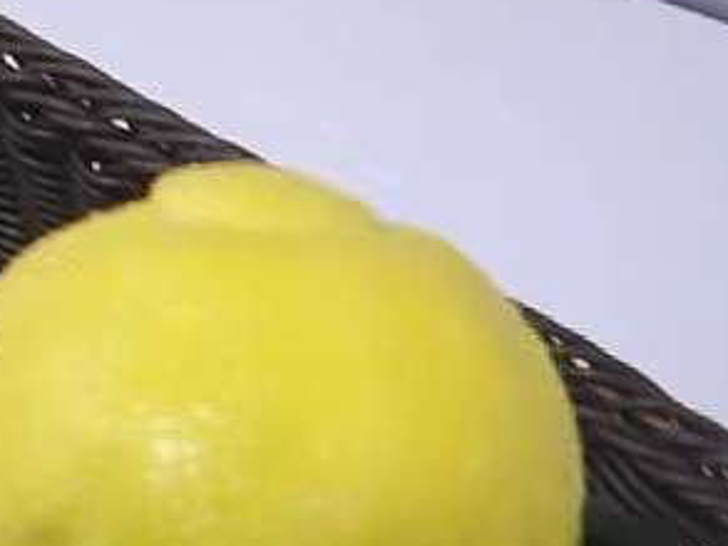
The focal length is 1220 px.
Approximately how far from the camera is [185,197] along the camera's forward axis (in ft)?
0.33

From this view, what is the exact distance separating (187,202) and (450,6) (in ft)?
0.94

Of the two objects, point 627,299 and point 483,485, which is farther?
point 627,299

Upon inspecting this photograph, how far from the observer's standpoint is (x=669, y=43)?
14.60 inches

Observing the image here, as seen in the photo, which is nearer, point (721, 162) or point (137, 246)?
point (137, 246)

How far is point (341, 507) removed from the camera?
0.08 metres

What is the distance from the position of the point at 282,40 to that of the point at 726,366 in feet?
0.52

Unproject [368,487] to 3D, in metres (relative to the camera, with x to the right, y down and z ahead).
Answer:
(0.000, 0.015, 0.084)

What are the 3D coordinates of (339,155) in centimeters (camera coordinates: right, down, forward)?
(-0.7, -3.4, 35.7)

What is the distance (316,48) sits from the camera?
14.54 inches

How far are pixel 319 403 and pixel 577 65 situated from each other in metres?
0.30

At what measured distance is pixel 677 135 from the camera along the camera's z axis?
0.36 meters

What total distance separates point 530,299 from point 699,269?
46 mm

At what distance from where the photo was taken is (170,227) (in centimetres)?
9.6

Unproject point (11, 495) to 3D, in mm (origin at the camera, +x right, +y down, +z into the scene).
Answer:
(-25, 16, 83)

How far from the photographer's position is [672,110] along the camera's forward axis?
1.190 ft

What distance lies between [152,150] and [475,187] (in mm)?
117

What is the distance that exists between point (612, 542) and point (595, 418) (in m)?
0.14

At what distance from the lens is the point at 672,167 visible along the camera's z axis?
1.169ft

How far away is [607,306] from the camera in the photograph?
342 millimetres

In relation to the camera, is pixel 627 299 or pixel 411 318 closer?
pixel 411 318
